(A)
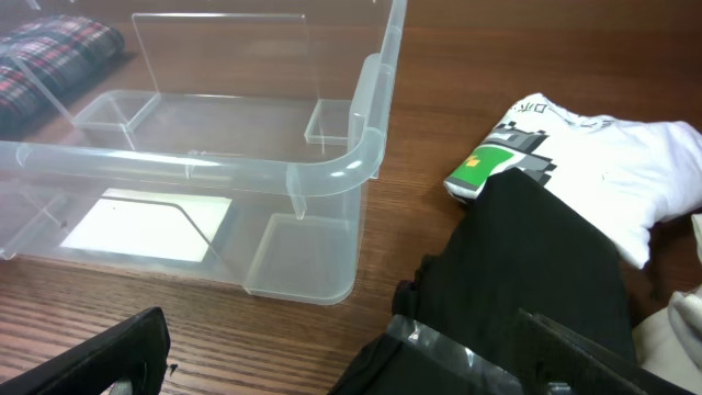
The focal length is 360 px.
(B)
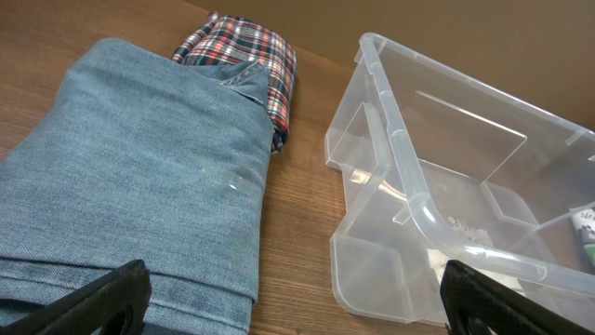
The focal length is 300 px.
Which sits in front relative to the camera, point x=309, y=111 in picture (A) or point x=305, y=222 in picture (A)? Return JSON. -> {"estimate": "point x=305, y=222 in picture (A)"}
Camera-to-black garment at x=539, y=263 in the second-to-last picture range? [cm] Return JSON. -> {"estimate_cm": 18.4}
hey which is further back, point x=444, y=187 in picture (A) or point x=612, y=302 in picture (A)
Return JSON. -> {"estimate": "point x=444, y=187 in picture (A)"}
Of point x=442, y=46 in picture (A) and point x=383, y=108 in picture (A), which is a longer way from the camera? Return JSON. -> {"estimate": "point x=442, y=46 in picture (A)"}
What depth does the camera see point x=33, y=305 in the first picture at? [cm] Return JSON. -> {"estimate_cm": 25.2}
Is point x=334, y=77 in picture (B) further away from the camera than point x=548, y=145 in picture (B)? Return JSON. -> {"estimate": true}
